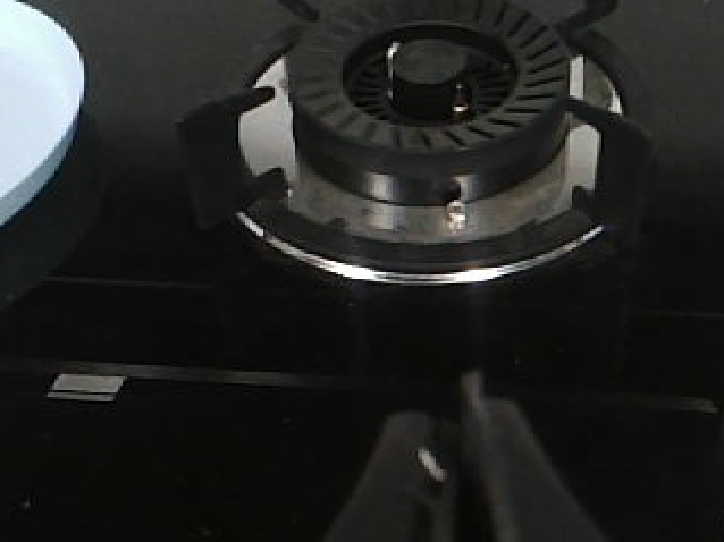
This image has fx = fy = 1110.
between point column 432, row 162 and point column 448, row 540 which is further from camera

Point column 432, row 162.

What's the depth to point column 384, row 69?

44.6 cm.

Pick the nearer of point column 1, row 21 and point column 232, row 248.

Point column 232, row 248.

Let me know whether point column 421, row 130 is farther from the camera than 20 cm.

Yes.

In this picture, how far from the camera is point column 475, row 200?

40.8 cm.

